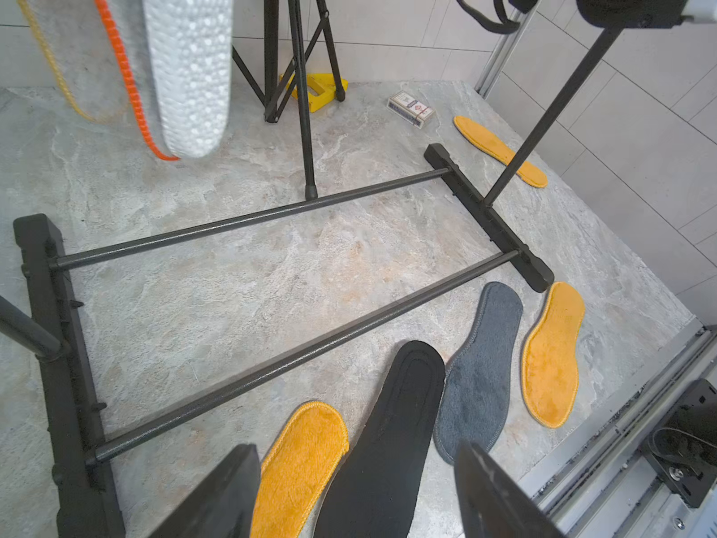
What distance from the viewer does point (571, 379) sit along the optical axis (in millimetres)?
388

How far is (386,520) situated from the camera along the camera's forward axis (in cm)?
25.6

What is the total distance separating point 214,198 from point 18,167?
0.21 metres

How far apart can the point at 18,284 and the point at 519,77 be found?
1013 millimetres

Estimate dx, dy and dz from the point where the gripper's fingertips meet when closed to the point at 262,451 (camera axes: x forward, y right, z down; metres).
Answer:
(0.172, -0.087, 0.100)

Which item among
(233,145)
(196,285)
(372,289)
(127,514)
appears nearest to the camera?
(127,514)

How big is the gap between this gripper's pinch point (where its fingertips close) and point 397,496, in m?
0.23

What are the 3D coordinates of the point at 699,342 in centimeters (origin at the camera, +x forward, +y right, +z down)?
(50.9, 58.8, 11.8)

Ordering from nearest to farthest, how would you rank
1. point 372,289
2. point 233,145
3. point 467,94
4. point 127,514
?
1. point 127,514
2. point 372,289
3. point 233,145
4. point 467,94

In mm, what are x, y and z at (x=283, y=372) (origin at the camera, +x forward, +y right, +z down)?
(298, -75, 98)

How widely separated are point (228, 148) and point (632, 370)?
0.67m

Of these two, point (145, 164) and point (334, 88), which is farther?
point (334, 88)

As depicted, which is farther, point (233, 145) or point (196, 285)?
point (233, 145)

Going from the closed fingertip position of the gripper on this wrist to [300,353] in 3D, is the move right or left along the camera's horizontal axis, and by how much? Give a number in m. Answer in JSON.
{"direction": "left", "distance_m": 0.060}

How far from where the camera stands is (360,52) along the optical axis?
64.7 cm

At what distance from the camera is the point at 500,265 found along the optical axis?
0.47 meters

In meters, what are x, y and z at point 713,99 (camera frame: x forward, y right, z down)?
(0.534, 0.620, -0.276)

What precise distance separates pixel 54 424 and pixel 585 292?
0.67m

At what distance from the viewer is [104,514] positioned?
20.1 centimetres

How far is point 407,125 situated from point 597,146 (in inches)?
17.53

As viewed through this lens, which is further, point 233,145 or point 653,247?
point 653,247

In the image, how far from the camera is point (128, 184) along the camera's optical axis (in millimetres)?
371

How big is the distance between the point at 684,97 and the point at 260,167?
76.7cm

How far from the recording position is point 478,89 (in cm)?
87.1

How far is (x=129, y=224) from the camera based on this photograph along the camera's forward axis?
1.131ft

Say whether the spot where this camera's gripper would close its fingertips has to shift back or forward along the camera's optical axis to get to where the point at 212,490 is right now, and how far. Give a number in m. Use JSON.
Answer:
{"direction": "back", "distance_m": 0.024}

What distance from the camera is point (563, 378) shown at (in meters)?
0.39
